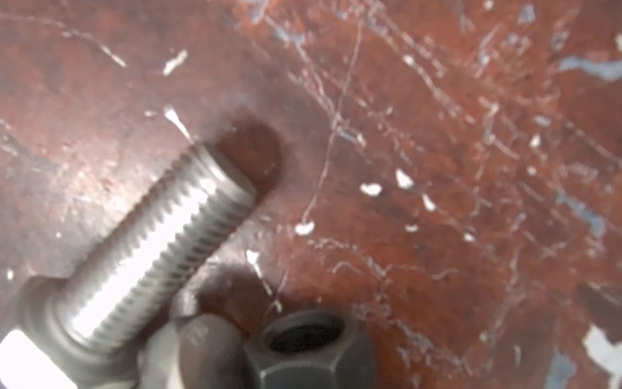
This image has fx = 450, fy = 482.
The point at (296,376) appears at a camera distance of 7.1 centimetres.
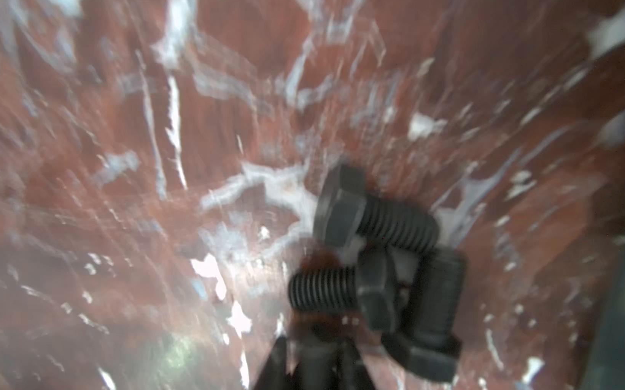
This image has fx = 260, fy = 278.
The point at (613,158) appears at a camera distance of 7.0 centimetres.
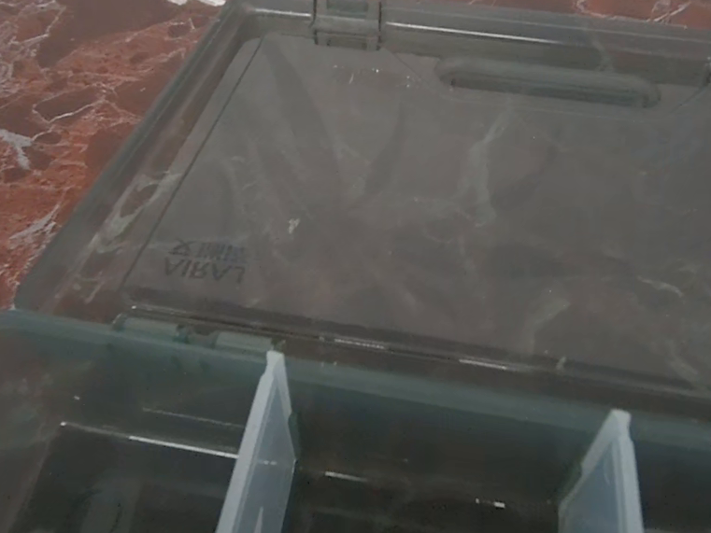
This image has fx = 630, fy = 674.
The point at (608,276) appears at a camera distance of 21.8 centimetres.
